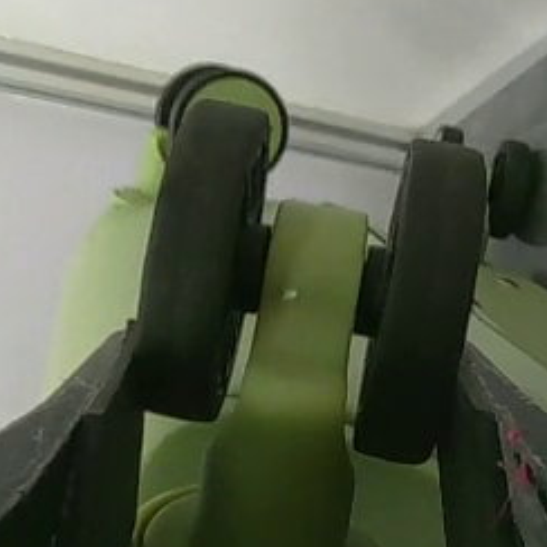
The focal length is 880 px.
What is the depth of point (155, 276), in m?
0.13
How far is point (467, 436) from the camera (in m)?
0.11
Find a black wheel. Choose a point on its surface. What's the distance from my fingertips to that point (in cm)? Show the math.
Where the fingertips would meet: pixel (298, 358), depth ≈ 14.9 cm
Black wheel: pixel (431, 261), depth ≈ 13.4 cm
Forward = object depth - fingertip depth = 13.4 - 14.9 = -1.5 cm
Right of the fingertips ≈ 2.0 cm
Down from the fingertips ≈ -1.7 cm
Total distance = √(forward² + right² + down²) = √((-1.5)² + 2.0² + (-1.7)²) = 3.0 cm
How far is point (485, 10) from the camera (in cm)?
49.8
